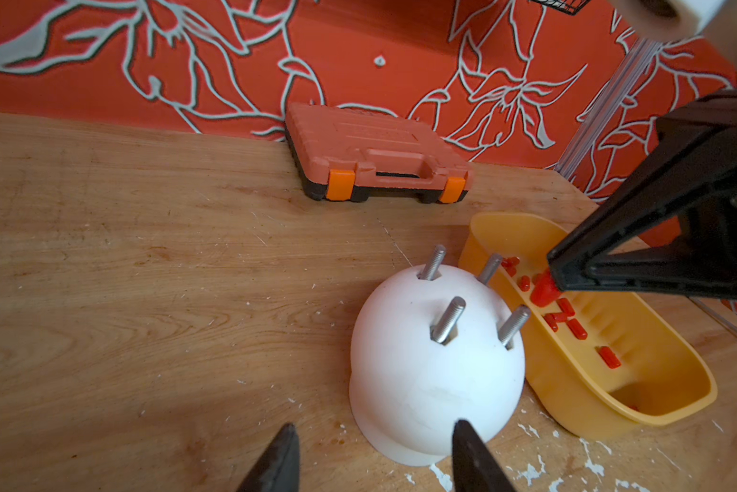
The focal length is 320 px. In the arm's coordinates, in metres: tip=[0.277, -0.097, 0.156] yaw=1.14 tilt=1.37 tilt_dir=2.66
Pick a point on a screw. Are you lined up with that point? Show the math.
Screw: pixel (441, 329)
Where the gripper would land if it went straight down: below the image
Gap right in the image ≈ 0.045 m
Gap up in the image ≈ 0.066 m
Image right, in the arm's axes = (cos(yaw), sin(yaw)) = (cos(1.14), sin(1.14)) = (0.418, 0.909)
Image up, in the arm's axes = (-sin(yaw), cos(yaw)) = (-0.909, 0.418)
Move = gap right * image right + gap up * image up = 0.045 * (0.418, 0.909) + 0.066 * (-0.909, 0.418) = (-0.041, 0.068) m
Target = tip + move = (0.277, -0.097) + (-0.041, 0.068) = (0.236, -0.029) m
Length of the move = sqrt((-0.041)^2 + 0.068^2) = 0.079 m
Lined up (within 0.02 m)? 0.079 >= 0.02, so no
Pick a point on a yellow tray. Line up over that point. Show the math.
Yellow tray: pixel (599, 400)
Where the gripper would land if it went straight down: below the image
Gap right in the image ≈ 0.200 m
Gap up in the image ≈ 0.081 m
Image right, in the arm's axes = (cos(yaw), sin(yaw)) = (cos(1.14), sin(1.14)) = (0.418, 0.909)
Image up, in the arm's axes = (-sin(yaw), cos(yaw)) = (-0.909, 0.418)
Move = gap right * image right + gap up * image up = 0.200 * (0.418, 0.909) + 0.081 * (-0.909, 0.418) = (0.010, 0.216) m
Target = tip + move = (0.277, -0.097) + (0.010, 0.216) = (0.287, 0.119) m
Length of the move = sqrt(0.010^2 + 0.216^2) = 0.216 m
Already lined up (within 0.02 m)? 0.216 >= 0.02, so no
